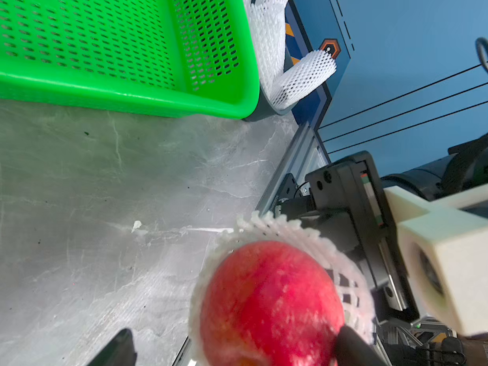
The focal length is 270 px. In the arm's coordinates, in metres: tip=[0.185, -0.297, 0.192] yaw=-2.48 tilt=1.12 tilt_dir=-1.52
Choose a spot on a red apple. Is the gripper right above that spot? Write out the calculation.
Red apple: pixel (271, 306)
Spot straight below the gripper: (238, 341)
Gap right in the image: about -0.001 m
Gap up in the image: about 0.011 m
Image right, in the arm's axes = (cos(yaw), sin(yaw)) = (cos(-2.48), sin(-2.48)) = (-0.789, -0.614)
Image up, in the arm's axes = (-sin(yaw), cos(yaw)) = (0.614, -0.789)
Move = gap right * image right + gap up * image up = -0.001 * (-0.789, -0.614) + 0.011 * (0.614, -0.789) = (0.008, -0.008) m
Goal = tip + move = (0.185, -0.297) + (0.008, -0.008) = (0.193, -0.305) m
Length of the move = sqrt(0.008^2 + (-0.008)^2) = 0.011 m
Lined up (within 0.02 m)? 0.011 < 0.02, so yes
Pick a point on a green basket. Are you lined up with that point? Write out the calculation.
Green basket: pixel (126, 35)
Spot straight below the gripper: (238, 341)
Gap right in the image: about 0.005 m, ignoring height (the point only appears left of the landing spot because of the viewpoint)
Gap up in the image: about 0.272 m
Image right, in the arm's axes = (cos(yaw), sin(yaw)) = (cos(-2.48), sin(-2.48)) = (-0.789, -0.614)
Image up, in the arm's axes = (-sin(yaw), cos(yaw)) = (0.614, -0.789)
Move = gap right * image right + gap up * image up = 0.005 * (-0.789, -0.614) + 0.272 * (0.614, -0.789) = (0.163, -0.218) m
Goal = tip + move = (0.185, -0.297) + (0.163, -0.218) = (0.348, -0.515) m
Length of the move = sqrt(0.163^2 + (-0.218)^2) = 0.272 m
Lined up (within 0.02 m)? 0.272 >= 0.02, so no
